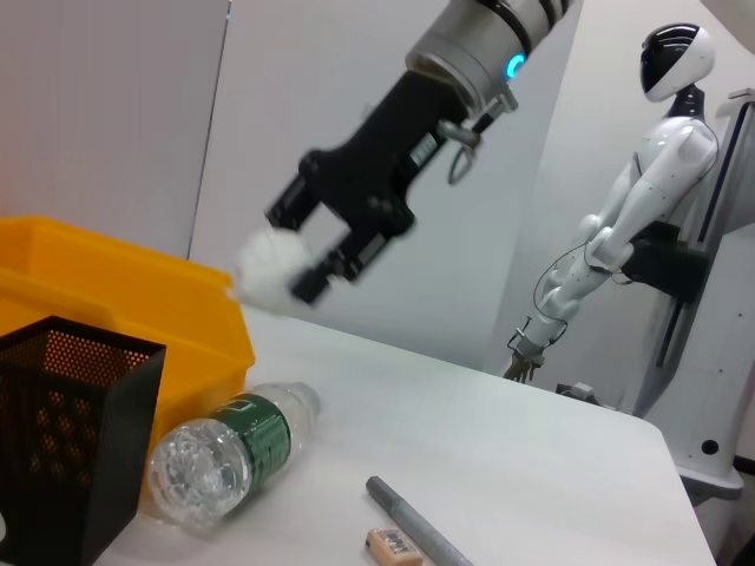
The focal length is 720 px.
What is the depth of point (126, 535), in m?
0.417
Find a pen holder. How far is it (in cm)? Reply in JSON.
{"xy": [79, 383], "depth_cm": 34.6}
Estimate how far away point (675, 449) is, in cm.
202.6
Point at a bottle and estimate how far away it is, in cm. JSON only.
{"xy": [214, 460], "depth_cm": 42.5}
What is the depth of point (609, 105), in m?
2.408
